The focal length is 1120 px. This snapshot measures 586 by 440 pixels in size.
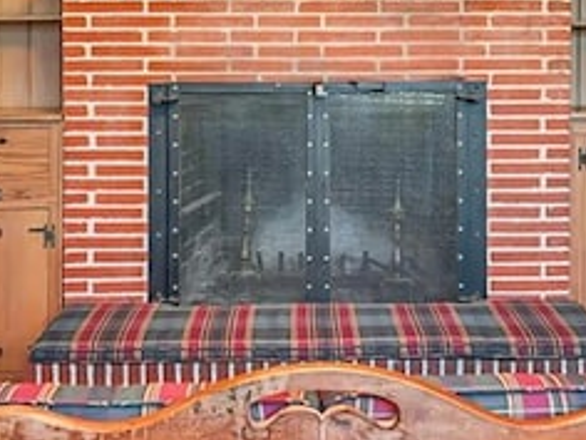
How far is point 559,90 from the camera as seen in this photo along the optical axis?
14.1ft

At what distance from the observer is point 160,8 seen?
167 inches

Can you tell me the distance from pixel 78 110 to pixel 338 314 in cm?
128

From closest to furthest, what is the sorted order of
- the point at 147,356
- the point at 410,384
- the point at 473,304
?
the point at 410,384 → the point at 147,356 → the point at 473,304

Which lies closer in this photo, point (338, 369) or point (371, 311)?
point (338, 369)

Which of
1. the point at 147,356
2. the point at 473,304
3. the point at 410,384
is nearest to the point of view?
the point at 410,384

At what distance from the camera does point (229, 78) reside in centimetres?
426

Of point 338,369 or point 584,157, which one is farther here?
point 584,157

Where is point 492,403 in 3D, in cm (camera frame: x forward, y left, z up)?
(136, -24, -22)

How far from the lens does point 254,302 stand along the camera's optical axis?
4.26 m

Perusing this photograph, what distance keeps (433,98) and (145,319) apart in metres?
1.37

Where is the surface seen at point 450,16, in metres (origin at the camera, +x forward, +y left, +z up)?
(4.26, -0.60, 0.78)

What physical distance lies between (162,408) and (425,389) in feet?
0.99

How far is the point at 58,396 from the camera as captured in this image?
1.39m

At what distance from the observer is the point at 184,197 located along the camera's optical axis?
4.27 meters

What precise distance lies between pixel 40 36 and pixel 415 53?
5.17 ft

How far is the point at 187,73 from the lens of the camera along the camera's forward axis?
4270mm

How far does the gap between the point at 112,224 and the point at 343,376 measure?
309 cm

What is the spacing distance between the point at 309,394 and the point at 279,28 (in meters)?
3.08

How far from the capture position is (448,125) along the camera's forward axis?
4.28m

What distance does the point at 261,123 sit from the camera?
13.9ft

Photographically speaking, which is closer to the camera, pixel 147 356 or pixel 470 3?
pixel 147 356

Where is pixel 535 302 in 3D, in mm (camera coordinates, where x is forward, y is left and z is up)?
(4201, -904, -304)
